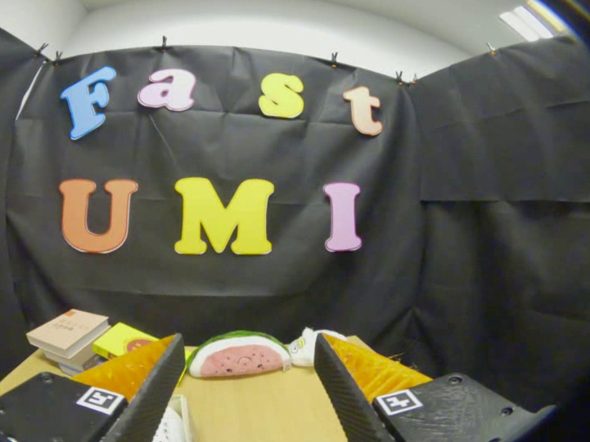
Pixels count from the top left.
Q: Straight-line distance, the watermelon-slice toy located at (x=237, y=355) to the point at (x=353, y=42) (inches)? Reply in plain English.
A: Somewhere around 70.7 inches.
